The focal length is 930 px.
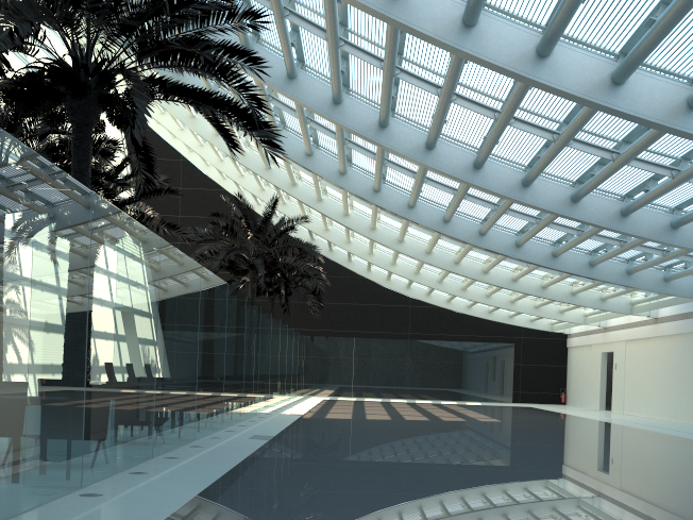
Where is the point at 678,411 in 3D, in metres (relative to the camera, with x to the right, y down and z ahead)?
(9.80, 4.43, 26.78)

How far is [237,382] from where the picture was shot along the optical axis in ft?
60.6

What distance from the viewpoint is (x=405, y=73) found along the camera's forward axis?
48.2ft

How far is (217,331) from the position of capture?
15740 millimetres

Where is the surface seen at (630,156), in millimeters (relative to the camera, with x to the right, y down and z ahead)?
(4180, -1494, 13812)

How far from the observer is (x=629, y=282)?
23.3 meters

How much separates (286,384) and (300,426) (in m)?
12.2

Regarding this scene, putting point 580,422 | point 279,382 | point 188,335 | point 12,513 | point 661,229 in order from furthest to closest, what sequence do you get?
point 279,382, point 580,422, point 661,229, point 188,335, point 12,513

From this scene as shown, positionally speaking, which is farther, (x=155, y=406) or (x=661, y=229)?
(x=661, y=229)

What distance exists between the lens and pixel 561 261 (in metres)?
23.3

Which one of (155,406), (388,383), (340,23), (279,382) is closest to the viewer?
(155,406)

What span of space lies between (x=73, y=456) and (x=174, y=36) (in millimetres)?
6163

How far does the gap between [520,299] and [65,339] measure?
90.1 ft

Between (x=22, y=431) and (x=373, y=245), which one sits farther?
(x=373, y=245)

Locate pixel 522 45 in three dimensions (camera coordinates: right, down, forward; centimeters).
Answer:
(211, -254, 1145)

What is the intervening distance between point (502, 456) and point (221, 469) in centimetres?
484

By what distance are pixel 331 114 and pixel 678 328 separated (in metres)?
14.7

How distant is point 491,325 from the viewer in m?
41.9

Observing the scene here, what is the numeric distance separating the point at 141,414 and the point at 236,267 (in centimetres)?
2095

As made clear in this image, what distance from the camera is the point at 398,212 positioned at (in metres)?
23.5

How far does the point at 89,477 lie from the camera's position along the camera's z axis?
8349 millimetres

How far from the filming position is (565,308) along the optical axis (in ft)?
112

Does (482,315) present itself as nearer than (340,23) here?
No
